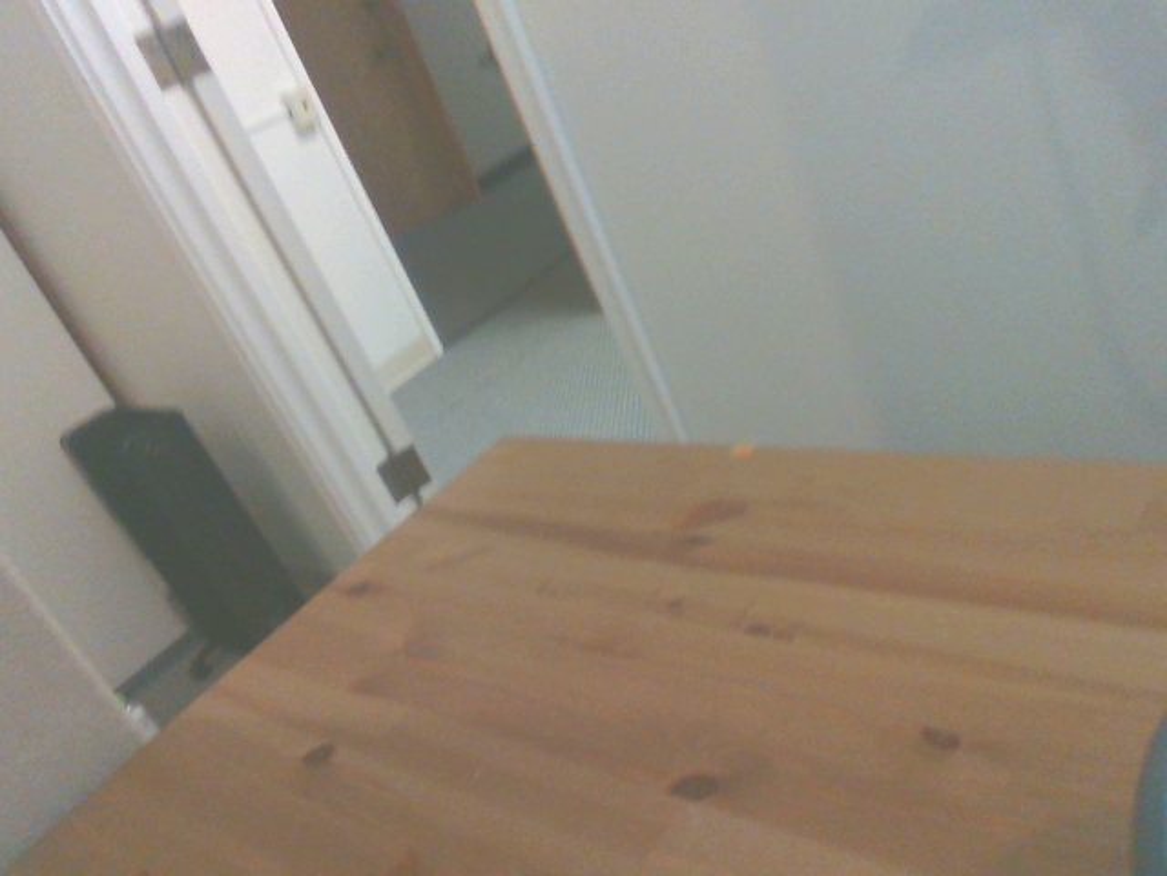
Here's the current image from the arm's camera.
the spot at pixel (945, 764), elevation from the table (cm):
0.0
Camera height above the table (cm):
45.9
